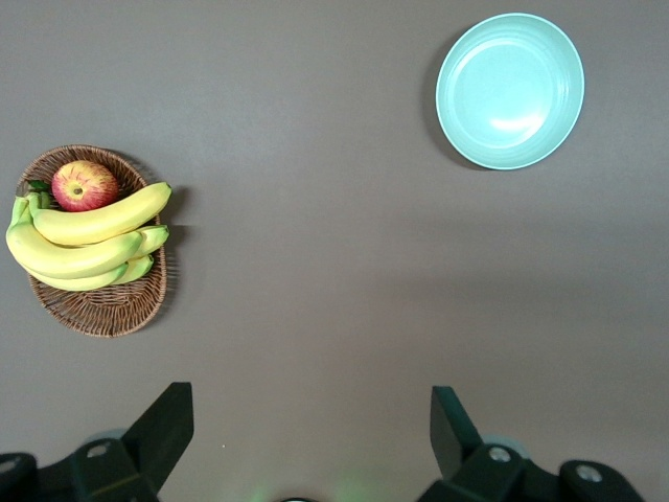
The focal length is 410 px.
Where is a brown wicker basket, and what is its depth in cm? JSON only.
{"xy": [110, 311], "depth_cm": 61.2}
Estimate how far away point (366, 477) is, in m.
0.69
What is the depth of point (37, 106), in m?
0.56
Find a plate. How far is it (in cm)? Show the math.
Position in the image: (512, 81)
Opposite edges: (436, 90), (583, 90)
Apparent span = 583 - 436 = 147 px
True span ≈ 19.7 cm
Depth = focal length × true span / apparent span = 410 × 19.7 / 147 = 54.9 cm
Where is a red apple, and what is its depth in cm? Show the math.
Position in the image: (85, 185)
Opposite edges: (78, 160), (90, 210)
Apparent span = √((90 - 78)² + (210 - 160)²) = 51 px
True span ≈ 6.5 cm
Depth = focal length × true span / apparent span = 410 × 6.5 / 51 = 52.3 cm
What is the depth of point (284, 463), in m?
0.69
